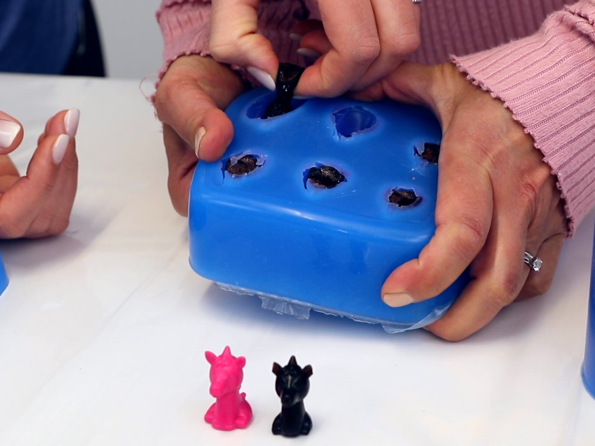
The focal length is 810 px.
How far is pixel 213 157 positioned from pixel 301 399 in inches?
8.0

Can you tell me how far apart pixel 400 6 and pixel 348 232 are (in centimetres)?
17

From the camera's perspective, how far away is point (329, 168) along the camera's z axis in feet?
1.86

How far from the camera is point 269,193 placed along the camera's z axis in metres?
0.55

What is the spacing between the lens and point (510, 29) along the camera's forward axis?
78 cm

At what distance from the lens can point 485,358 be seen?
54cm

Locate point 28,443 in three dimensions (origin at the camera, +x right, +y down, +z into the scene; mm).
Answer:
(-158, 130, 476)

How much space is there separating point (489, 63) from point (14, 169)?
44 centimetres

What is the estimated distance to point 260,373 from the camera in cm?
53

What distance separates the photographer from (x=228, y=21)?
2.03 feet

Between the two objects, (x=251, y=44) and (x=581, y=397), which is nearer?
(x=581, y=397)

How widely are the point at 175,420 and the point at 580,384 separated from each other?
25 cm

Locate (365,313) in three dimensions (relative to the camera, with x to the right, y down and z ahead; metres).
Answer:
(0.05, 0.06, 0.54)

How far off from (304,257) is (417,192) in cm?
9

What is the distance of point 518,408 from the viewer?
489 mm

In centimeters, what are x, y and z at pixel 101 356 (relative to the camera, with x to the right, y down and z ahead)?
(-13, 9, 55)

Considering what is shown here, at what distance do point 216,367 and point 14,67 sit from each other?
2.51 feet

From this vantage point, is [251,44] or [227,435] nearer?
[227,435]

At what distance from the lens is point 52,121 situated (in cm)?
69

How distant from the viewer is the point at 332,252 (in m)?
0.53

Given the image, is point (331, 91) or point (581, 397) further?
point (331, 91)
